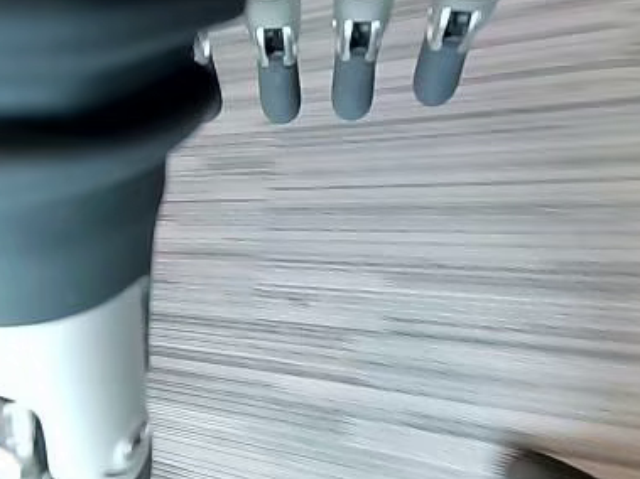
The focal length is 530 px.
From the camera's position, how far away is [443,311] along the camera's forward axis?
2.118 ft

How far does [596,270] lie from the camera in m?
0.606

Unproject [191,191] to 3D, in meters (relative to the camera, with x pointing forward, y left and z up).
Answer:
(0.806, 0.198, 0.075)

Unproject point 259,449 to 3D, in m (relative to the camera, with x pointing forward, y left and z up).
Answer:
(0.679, 0.078, -0.261)

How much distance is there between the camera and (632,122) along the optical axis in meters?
0.627

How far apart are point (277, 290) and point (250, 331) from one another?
0.065 meters

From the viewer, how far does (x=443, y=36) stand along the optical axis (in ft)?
0.509

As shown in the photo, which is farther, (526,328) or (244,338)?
(244,338)

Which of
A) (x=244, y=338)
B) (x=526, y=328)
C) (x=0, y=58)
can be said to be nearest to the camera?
(x=0, y=58)

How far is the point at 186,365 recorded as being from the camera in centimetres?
73.9

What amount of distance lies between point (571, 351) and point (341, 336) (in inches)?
9.51

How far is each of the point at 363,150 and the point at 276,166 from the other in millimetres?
128

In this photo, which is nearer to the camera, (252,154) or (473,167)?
(473,167)

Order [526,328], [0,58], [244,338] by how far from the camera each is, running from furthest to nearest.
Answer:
[244,338] → [526,328] → [0,58]

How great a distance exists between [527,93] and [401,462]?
0.450 m

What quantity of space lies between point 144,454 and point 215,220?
691 mm

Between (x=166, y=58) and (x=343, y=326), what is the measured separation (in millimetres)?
635

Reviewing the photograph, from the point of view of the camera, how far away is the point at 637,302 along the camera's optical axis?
1.929 feet

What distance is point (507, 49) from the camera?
692mm

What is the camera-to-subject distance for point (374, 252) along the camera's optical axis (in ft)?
2.262

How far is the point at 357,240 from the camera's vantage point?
700 mm

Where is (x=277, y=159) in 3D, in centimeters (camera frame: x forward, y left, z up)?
(76.8, 6.2, 11.6)

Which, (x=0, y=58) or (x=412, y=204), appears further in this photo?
(x=412, y=204)
